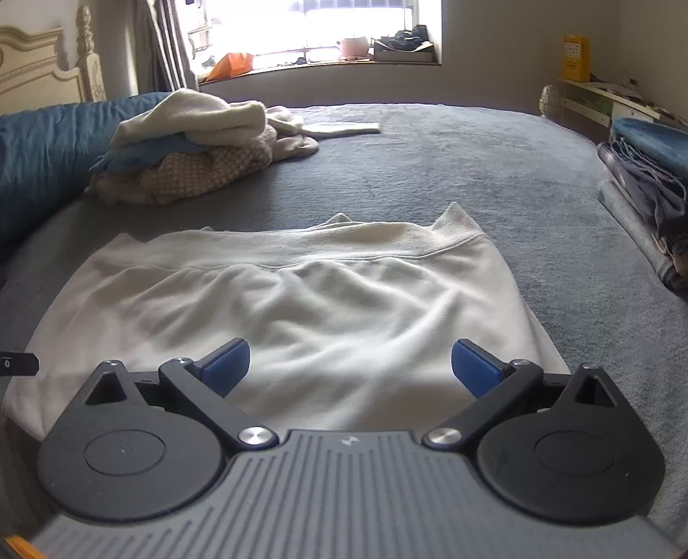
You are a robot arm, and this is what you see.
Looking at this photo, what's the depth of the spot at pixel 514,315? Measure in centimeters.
From where the picture was taken, the spot at pixel 514,315 is about 22.9 centimeters away.

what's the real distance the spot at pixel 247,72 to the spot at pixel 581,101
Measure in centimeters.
A straight line from the spot at pixel 247,72 to the spot at pixel 581,101 would be 198.3 centimeters long.

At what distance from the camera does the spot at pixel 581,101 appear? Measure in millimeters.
From the lens, the spot at pixel 581,101 is about 1159 millimeters away.

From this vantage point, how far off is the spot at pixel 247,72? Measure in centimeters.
The depth of the spot at pixel 247,72 is 174.0 centimeters.

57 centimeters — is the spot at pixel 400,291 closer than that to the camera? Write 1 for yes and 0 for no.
1

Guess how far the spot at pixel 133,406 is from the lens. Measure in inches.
In camera coordinates, the spot at pixel 133,406 has a depth of 2.3 inches.

